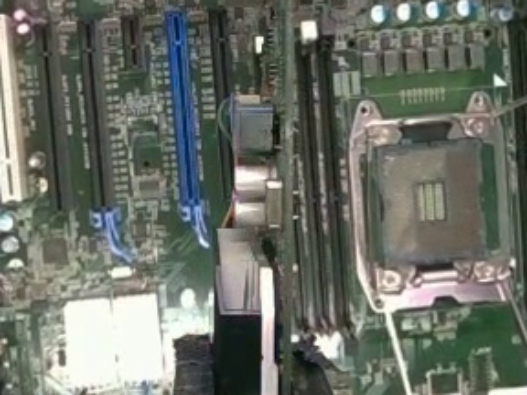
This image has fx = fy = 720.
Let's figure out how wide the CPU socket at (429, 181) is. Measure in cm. 7.6 cm
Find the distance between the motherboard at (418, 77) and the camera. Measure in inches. 13.7 in
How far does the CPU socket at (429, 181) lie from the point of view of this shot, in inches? 13.7 in
